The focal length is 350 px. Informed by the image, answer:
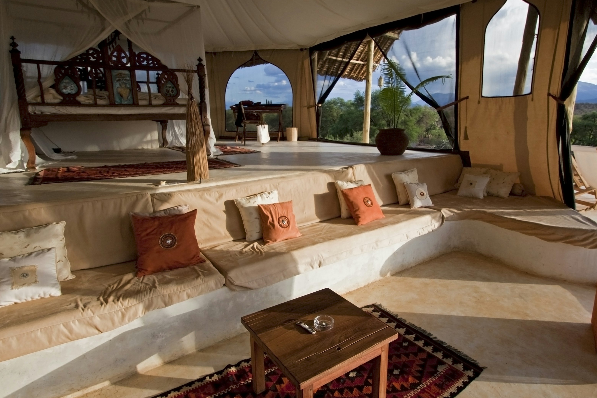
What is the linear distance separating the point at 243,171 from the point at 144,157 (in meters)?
2.12

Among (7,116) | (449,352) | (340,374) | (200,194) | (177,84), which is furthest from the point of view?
(177,84)

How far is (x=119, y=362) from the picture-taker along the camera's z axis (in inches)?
81.8

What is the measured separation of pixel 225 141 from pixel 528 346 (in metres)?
6.69

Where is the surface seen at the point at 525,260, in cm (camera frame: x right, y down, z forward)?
(218, 60, 333)

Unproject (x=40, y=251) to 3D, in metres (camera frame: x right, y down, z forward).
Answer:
(-1.51, 0.31, 2.11)

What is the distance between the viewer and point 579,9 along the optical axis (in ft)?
11.6

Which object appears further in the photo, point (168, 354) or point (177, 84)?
point (177, 84)

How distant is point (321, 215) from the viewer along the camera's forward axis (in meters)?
3.49

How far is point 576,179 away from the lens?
480 centimetres

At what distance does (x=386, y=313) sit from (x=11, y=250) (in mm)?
2478

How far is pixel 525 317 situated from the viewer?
2.59m

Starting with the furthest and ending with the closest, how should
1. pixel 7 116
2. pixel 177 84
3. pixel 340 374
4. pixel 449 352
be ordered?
pixel 177 84, pixel 7 116, pixel 449 352, pixel 340 374

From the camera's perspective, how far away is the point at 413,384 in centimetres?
196

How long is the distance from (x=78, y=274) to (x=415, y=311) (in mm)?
2391

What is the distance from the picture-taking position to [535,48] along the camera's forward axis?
4023 millimetres

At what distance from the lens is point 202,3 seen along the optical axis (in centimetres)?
623

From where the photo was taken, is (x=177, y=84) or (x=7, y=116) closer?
(x=7, y=116)

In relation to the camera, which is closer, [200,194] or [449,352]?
[449,352]

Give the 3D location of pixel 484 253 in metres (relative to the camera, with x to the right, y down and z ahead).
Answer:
(1.99, 0.59, 3.72)

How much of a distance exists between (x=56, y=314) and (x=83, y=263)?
2.06 ft

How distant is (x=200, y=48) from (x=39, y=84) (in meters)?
2.12

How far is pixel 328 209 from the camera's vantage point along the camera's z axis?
354 cm
